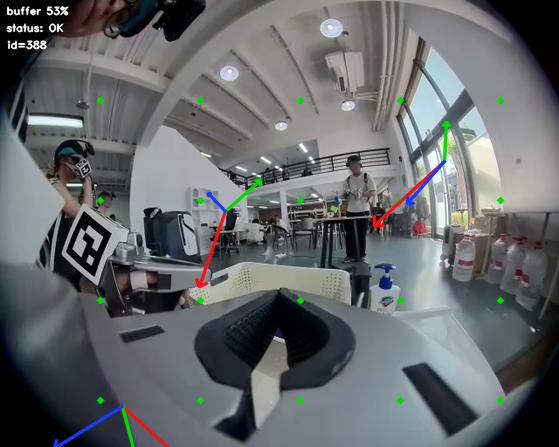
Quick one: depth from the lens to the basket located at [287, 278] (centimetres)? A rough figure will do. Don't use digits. thirty-nine centimetres
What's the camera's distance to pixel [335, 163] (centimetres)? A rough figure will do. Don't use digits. five hundred thirty centimetres
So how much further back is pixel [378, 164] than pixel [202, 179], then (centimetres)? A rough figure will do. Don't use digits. ninety-nine centimetres
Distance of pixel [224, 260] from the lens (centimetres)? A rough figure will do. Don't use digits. two hundred seventy-one centimetres
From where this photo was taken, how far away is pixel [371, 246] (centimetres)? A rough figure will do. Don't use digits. two hundred eighty-seven centimetres
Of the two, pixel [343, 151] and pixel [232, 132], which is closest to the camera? pixel [343, 151]
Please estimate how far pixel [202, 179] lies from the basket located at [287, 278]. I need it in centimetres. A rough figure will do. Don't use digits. four hundred thirty centimetres
